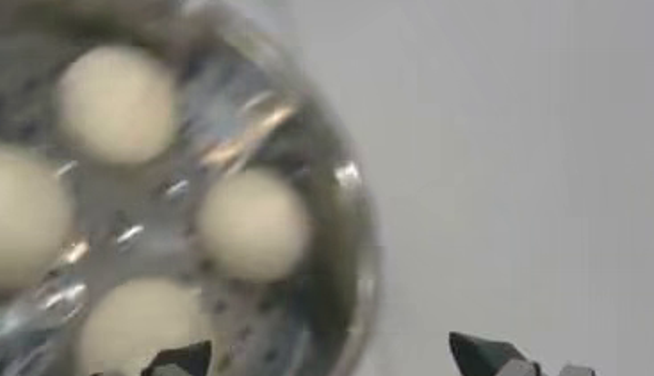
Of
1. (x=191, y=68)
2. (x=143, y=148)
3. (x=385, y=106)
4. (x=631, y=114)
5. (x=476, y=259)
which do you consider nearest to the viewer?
(x=143, y=148)

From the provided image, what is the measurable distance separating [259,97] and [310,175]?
6.8 centimetres

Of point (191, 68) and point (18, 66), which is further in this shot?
point (191, 68)

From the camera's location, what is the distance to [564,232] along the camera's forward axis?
488mm

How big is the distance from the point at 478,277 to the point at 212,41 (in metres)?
0.312

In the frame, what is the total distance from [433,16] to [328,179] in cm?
30.0

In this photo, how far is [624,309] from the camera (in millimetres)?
436

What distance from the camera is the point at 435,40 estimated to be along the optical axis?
2.015 feet

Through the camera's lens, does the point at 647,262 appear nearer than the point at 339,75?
Yes

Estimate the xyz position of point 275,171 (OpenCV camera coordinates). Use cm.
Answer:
(-3.5, -1.1, 40.1)

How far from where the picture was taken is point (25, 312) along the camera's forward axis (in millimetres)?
300

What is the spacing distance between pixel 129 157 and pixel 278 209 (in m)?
0.098

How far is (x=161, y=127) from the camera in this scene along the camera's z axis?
0.360 meters

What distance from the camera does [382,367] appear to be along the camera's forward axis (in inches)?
23.57

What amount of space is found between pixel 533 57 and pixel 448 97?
0.093 meters

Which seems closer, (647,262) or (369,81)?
(647,262)

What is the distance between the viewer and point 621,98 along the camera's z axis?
0.469 m

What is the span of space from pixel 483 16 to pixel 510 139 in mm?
126

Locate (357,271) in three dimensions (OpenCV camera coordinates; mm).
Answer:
(18, 52, 361)

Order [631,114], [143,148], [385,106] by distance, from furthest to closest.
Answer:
[385,106] > [631,114] > [143,148]

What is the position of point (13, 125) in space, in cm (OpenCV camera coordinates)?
(-18.8, -3.7, 34.6)

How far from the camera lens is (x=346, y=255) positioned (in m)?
0.375

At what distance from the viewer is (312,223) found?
0.396 meters
